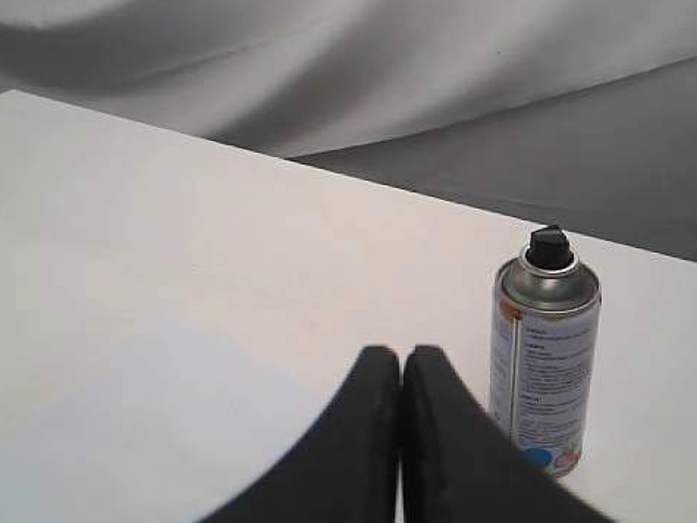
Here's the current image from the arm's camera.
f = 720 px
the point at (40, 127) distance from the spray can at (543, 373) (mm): 871
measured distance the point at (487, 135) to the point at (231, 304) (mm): 570
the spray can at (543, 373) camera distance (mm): 418
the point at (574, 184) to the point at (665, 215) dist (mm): 133
